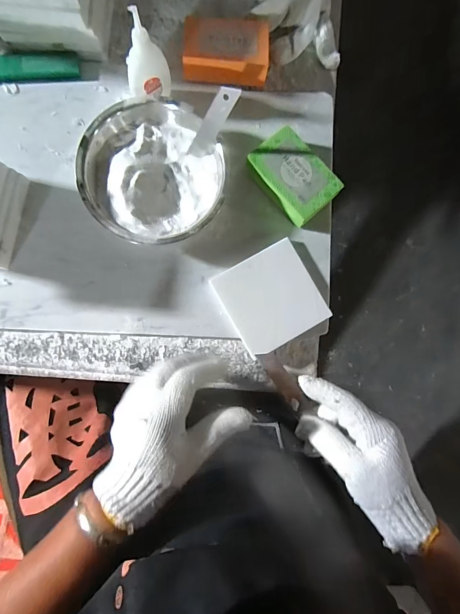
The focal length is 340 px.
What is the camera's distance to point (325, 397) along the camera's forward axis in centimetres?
32.0

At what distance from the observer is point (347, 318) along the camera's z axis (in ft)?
4.018

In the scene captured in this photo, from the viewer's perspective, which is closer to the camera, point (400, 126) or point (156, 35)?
point (156, 35)

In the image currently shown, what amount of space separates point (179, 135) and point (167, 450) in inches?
12.28

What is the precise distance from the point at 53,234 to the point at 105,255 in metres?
0.060

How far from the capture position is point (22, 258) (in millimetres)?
367

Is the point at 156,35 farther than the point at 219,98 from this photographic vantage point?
Yes

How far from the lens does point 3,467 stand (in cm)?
44.6

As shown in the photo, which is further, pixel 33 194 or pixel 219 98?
pixel 33 194

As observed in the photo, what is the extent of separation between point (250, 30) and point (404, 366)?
4.004 ft

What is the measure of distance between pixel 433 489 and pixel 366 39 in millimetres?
1786

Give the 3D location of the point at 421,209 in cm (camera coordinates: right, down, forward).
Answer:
(71.3, -36.5, 125.4)

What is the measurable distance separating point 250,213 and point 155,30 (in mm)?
250

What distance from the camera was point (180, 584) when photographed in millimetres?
187

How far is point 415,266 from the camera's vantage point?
4.207 feet

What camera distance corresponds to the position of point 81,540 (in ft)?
0.886

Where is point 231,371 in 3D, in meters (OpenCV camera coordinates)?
(0.002, 0.073, 0.379)

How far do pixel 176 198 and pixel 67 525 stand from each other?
319mm

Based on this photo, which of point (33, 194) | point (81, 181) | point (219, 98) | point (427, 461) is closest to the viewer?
point (219, 98)

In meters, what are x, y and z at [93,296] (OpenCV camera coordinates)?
(-0.151, -0.012, 0.371)

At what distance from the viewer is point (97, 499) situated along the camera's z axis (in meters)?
0.281

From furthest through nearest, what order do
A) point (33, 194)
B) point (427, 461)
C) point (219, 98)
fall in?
point (427, 461)
point (33, 194)
point (219, 98)

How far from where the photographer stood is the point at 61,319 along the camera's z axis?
1.192 feet
